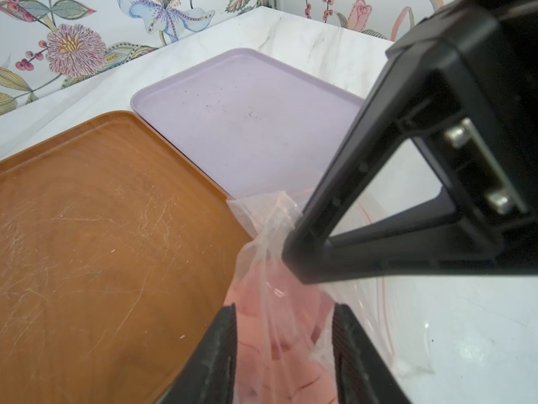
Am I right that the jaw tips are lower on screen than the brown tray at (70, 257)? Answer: Yes.
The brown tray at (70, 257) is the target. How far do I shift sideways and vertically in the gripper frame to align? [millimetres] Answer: It's 184 millimetres to the left and 92 millimetres down in the gripper's frame.
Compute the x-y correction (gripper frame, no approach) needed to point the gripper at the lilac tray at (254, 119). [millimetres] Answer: In the gripper's own frame, pointing the fingers straight at the lilac tray at (254, 119) calls for a shift of 41 millimetres to the left and 37 millimetres down.
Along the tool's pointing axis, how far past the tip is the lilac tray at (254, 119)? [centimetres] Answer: I'd say 29.4 centimetres.
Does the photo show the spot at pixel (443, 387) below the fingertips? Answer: Yes.
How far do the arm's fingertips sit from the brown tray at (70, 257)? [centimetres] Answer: 23.9 centimetres away.
